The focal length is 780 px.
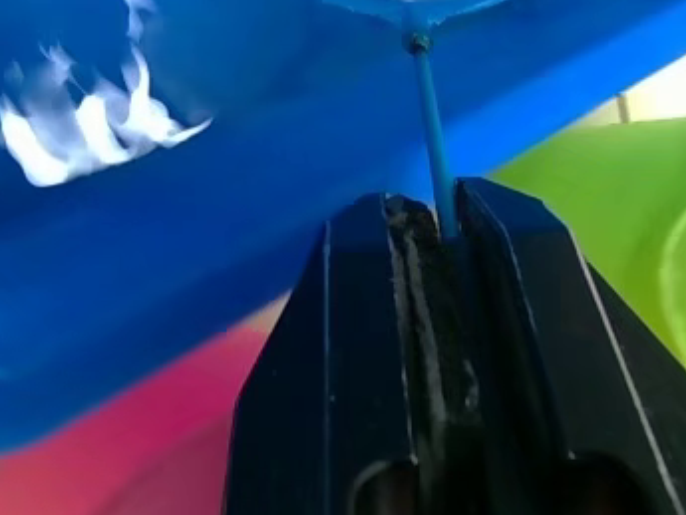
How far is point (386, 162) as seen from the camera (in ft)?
0.362

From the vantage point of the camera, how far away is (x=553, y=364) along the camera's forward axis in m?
0.062

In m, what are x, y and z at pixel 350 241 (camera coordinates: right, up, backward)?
(0.001, 0.002, -0.078)

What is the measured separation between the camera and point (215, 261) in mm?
99

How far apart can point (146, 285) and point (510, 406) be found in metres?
0.054

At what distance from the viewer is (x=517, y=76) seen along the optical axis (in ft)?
0.450

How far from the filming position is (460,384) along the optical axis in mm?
66

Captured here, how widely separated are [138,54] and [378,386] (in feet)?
0.354

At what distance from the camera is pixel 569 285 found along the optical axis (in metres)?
0.069

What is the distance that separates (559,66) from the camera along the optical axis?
13.8 centimetres

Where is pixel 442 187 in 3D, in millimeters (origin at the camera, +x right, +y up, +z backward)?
(12, 9, -94)

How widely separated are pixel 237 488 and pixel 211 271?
4.2cm

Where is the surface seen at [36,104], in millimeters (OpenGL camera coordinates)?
(-54, 27, -135)

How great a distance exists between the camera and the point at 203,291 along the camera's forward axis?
9.8 cm

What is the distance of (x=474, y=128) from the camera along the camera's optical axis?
0.400 feet

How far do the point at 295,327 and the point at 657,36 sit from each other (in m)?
0.121
